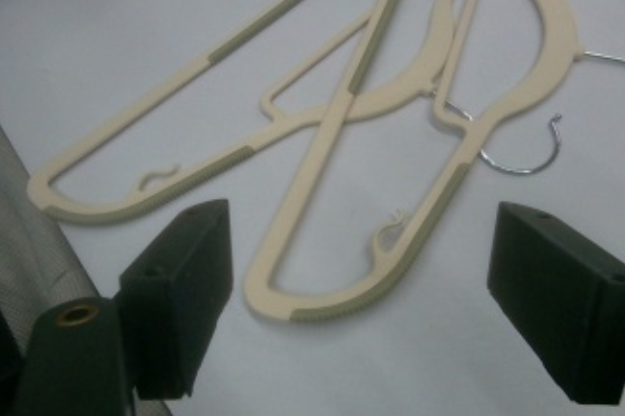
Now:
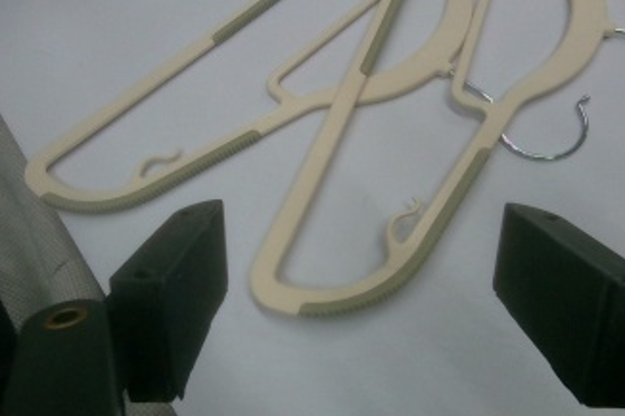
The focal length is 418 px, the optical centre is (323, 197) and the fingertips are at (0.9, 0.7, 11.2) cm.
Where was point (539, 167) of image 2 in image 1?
[516, 181]
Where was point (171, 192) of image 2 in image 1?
[169, 205]
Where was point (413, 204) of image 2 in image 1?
[397, 215]
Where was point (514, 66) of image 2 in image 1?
[492, 86]
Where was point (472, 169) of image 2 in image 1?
[452, 182]
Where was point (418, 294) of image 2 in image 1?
[403, 300]
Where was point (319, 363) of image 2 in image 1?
[309, 366]
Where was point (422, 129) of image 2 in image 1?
[406, 145]
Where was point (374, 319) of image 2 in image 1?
[362, 323]
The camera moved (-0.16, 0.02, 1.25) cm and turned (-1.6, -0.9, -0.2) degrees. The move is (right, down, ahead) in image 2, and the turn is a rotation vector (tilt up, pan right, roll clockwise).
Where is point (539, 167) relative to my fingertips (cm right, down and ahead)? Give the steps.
Match in image 1: (516, 181)
Lens distortion: small
Corrected for the turn = (516, 181) rotated by (1.6, 0.9, 0.2) degrees = (524, 170)
Parallax in x = 524 - 539 = -15 px
Pixels from centre = 524 - 323 = 201 px
Depth = (focal length · move right - pixels from centre · move ahead) / parallax = (418 · (-0.16) - 201 · 1.25) / (-15) = (-66.88 - 251.25) / (-15) = -318.13 / (-15) = 21.2 cm
Right of the camera = (x - centre x) · depth / focal length = (539 - 323) · 21.2 / 418 = 11.0 cm
Down from the camera = (y - centre y) · depth / focal length = (167 - 197) · 21.2 / 418 = -1.5 cm
Offset = (right, down, depth) - fingertips = (11.0, -1.5, 21.2) - (0.9, 0.7, 11.2) = (10.1, -2.2, 10.0) cm
Would closing now pinch that exact spot? no
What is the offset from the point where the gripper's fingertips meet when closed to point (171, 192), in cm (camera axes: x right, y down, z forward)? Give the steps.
Match in image 1: (169, 205)
Lens distortion: small
Corrected for the turn = (169, 205) rotated by (1.6, 0.9, 0.2) degrees = (176, 193)
Parallax in x = 176 - 171 = 5 px, too small to triangulate
Depth ≈ 22.1 cm
Right of the camera = (x - centre x) · depth / focal length = (171 - 323) · 22.1 / 418 = -8.0 cm
Down from the camera = (y - centre y) · depth / focal length = (192 - 197) · 22.1 / 418 = -0.3 cm
Offset = (right, down, depth) - fingertips = (-8.0, -0.3, 22.1) - (0.9, 0.7, 11.2) = (-8.9, -1.0, 10.9) cm
Would closing now pinch that exact spot? no
